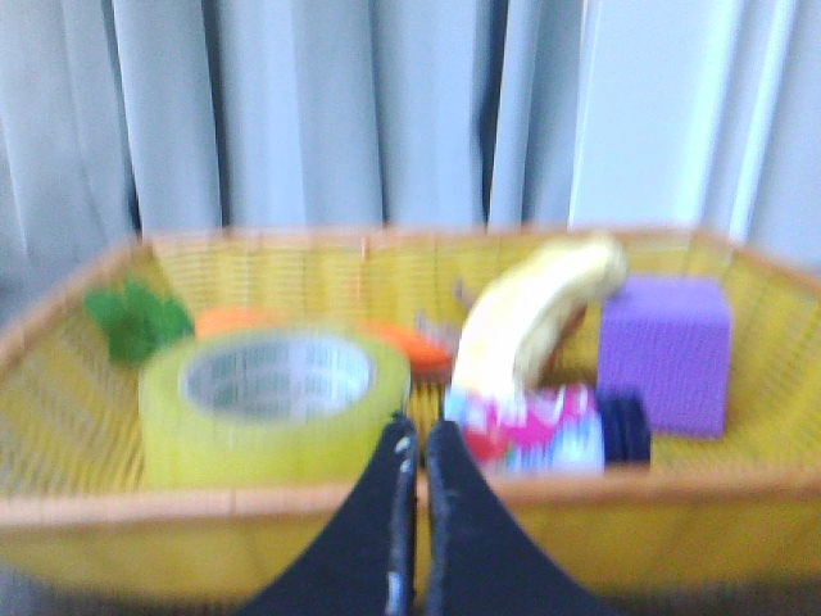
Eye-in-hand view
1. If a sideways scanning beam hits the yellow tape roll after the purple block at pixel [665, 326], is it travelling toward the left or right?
left
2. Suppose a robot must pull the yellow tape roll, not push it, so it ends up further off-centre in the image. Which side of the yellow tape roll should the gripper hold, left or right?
left
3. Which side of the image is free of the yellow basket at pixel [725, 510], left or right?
left
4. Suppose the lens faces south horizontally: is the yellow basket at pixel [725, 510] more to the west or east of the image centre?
west
